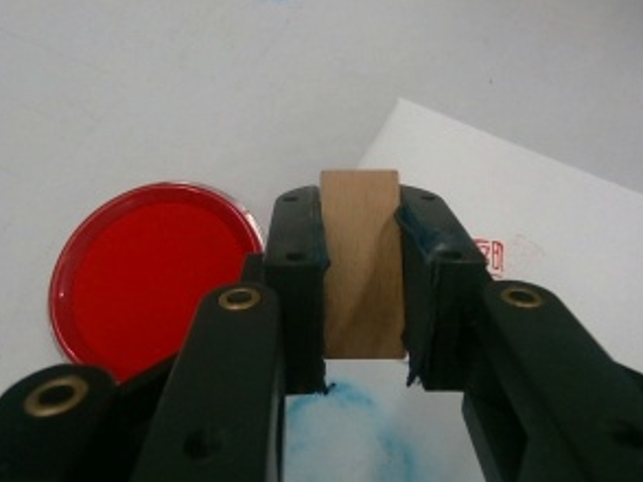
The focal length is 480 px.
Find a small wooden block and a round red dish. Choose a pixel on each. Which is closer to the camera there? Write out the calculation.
Small wooden block: pixel (359, 193), depth ~ 10.1 cm
Round red dish: pixel (158, 248), depth ~ 16.9 cm
Comparison: 10.1 < 16.9
Closer: small wooden block
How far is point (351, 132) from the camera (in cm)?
19.7
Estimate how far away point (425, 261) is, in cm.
8.4
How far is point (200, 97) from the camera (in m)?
0.207
